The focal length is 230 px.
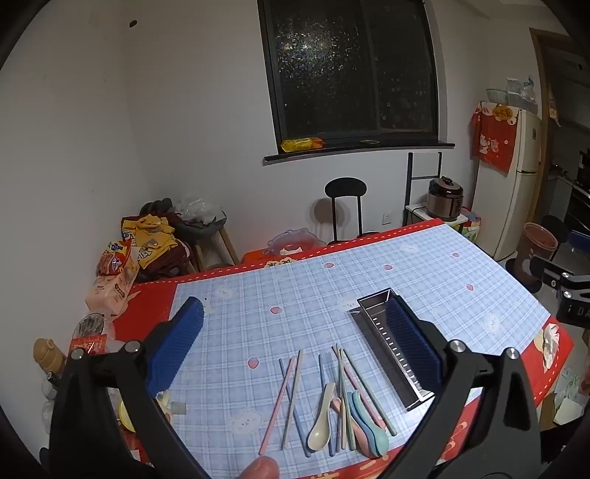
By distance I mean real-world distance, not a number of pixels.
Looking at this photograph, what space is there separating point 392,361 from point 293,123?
1.370 m

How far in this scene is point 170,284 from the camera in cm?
68.5

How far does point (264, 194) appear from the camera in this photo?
139.2 cm

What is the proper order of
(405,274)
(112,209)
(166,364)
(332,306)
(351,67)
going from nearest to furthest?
(166,364), (332,306), (405,274), (112,209), (351,67)

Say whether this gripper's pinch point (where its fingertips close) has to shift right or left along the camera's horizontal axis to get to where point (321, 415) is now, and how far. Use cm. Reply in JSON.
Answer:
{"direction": "right", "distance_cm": 4.8}

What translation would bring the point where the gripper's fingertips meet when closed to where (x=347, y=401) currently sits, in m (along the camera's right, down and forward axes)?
(0.096, 0.266, 0.196)

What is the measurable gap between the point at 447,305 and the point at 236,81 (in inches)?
55.01

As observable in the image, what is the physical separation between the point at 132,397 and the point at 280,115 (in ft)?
4.798

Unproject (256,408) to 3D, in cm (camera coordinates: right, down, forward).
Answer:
(-7.5, 33.1, 33.9)

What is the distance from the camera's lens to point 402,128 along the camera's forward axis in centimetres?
151.1

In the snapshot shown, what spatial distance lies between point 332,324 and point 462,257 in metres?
0.518

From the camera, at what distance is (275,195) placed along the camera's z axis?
1.412 m

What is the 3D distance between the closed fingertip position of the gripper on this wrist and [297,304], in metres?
0.466

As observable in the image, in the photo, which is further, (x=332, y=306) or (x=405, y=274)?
(x=405, y=274)

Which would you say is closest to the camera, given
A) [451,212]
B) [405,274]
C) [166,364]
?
[166,364]

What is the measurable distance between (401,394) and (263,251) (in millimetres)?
1184

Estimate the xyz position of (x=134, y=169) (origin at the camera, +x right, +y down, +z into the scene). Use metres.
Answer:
(-0.924, -0.383, 1.021)

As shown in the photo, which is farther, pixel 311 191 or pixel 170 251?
pixel 311 191

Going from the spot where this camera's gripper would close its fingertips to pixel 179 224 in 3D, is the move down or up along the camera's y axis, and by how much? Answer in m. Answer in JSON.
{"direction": "up", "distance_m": 0.094}

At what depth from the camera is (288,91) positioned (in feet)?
3.974

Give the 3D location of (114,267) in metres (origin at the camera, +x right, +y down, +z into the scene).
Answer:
(-0.629, 0.107, 0.598)

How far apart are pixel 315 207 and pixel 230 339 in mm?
1152

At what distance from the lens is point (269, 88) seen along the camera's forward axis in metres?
1.133

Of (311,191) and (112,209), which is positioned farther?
(311,191)

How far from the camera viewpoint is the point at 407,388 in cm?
33.0

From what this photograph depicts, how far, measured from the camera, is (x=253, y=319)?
1.780 feet

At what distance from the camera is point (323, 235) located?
1.643 metres
